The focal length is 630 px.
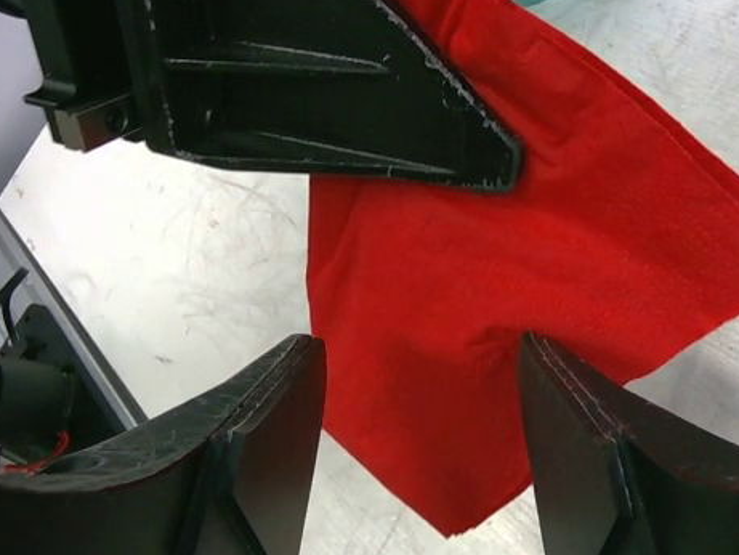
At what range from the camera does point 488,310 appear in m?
0.15

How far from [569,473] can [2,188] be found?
74.4cm

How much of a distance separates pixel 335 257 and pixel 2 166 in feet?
2.12

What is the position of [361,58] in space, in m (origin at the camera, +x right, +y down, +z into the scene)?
(-0.002, -0.046, 0.133)

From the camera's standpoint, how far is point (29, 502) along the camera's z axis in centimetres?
4.5

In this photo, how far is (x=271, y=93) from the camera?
0.481ft

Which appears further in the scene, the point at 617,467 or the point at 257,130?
the point at 257,130

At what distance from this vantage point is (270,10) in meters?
0.14

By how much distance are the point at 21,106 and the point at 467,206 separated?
2.167ft

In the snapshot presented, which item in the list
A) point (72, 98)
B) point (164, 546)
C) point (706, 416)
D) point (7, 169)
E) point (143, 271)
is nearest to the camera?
point (164, 546)

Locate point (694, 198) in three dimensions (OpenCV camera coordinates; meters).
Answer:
(0.064, -0.016, 0.119)

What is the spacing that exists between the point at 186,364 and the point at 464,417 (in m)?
0.34

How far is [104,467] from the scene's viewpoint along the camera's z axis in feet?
0.24

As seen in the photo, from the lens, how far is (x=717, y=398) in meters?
0.28

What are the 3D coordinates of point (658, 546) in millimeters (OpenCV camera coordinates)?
(30, 28, 64)

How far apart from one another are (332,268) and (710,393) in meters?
0.20

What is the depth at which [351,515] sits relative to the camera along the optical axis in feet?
1.19

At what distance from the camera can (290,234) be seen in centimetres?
44.1

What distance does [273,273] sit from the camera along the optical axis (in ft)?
1.45

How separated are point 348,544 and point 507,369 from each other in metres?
0.25

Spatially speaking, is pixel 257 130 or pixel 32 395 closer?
pixel 257 130

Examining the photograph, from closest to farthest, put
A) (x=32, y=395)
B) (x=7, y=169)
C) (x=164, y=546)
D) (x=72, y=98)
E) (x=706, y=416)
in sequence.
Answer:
1. (x=164, y=546)
2. (x=72, y=98)
3. (x=706, y=416)
4. (x=32, y=395)
5. (x=7, y=169)

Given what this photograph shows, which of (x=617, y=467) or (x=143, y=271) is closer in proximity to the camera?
(x=617, y=467)
